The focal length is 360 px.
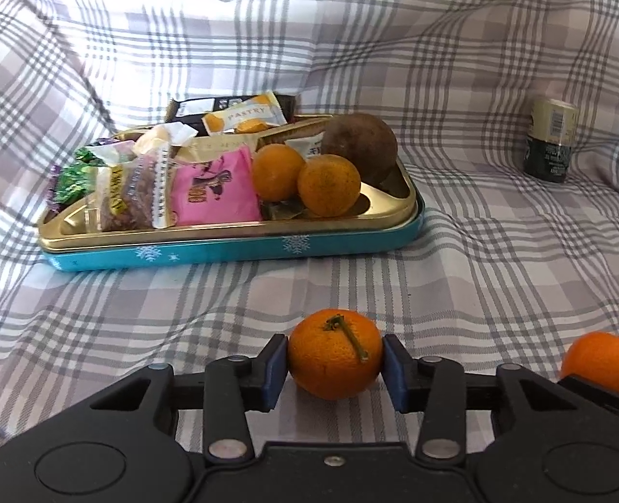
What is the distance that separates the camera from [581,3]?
230 mm

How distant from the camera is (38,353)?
16.7cm

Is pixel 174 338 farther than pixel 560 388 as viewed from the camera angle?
Yes

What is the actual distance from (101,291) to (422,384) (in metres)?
0.212

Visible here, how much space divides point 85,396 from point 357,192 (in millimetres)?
196

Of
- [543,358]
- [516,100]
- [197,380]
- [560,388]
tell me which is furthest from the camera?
[516,100]

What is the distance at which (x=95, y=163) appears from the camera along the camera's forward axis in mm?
273

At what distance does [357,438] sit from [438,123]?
0.336 meters

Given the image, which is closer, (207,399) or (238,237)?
(207,399)

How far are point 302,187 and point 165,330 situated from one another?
0.115 m

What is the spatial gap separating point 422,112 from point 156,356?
34.4cm

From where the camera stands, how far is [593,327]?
17.7 centimetres

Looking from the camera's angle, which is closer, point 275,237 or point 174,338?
point 174,338

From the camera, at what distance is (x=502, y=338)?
0.590ft

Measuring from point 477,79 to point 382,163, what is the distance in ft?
0.629

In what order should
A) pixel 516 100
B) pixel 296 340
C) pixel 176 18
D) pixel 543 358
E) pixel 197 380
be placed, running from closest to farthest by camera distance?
pixel 197 380 < pixel 296 340 < pixel 543 358 < pixel 176 18 < pixel 516 100

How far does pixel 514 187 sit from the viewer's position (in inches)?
12.09

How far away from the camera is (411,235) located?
23.1cm

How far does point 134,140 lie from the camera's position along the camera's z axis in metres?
0.330

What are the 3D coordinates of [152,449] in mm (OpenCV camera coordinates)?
(-30, 37, 56)

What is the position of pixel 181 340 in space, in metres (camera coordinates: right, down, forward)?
(-0.069, 0.047, 0.180)

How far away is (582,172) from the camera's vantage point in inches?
13.44

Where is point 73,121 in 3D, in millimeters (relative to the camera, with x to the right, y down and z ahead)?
(-258, -140, 312)
